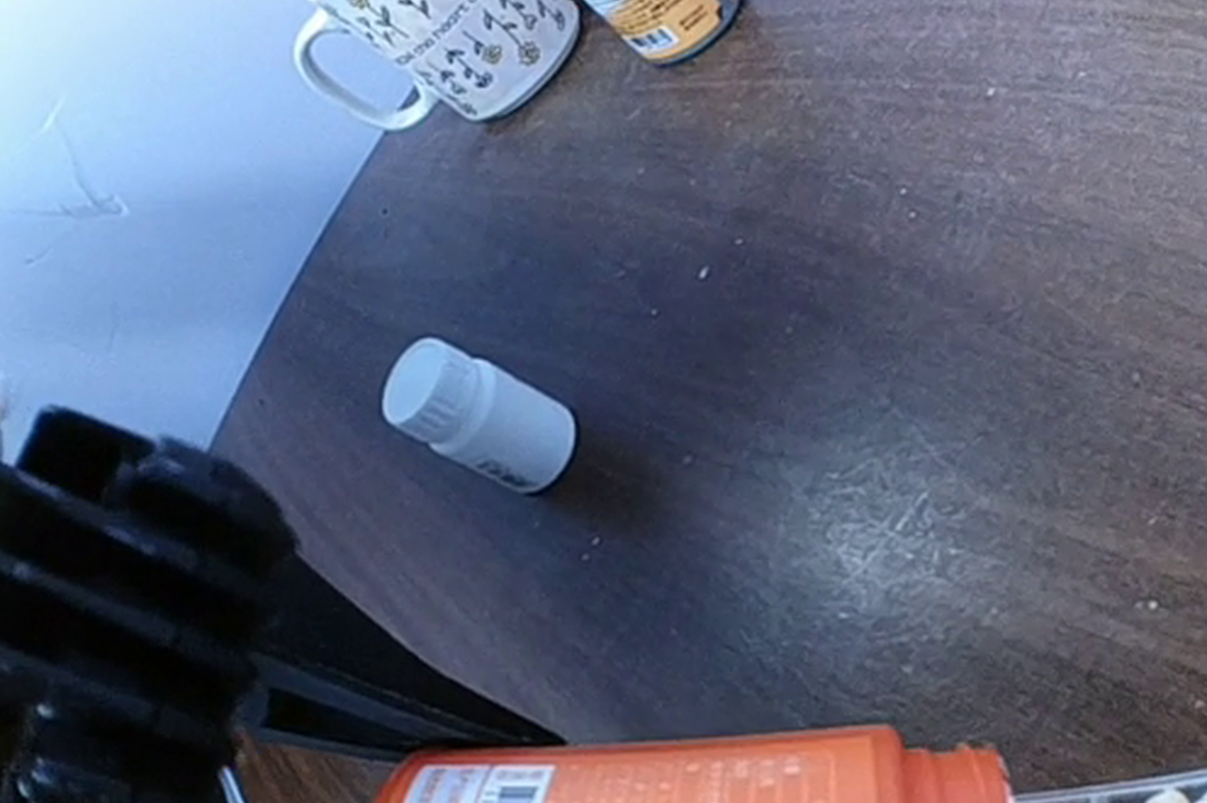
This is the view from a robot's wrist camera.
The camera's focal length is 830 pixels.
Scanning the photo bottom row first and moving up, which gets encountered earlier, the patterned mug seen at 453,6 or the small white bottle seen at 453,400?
the small white bottle
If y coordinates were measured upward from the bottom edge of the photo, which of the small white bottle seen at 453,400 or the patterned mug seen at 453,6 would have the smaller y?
the small white bottle
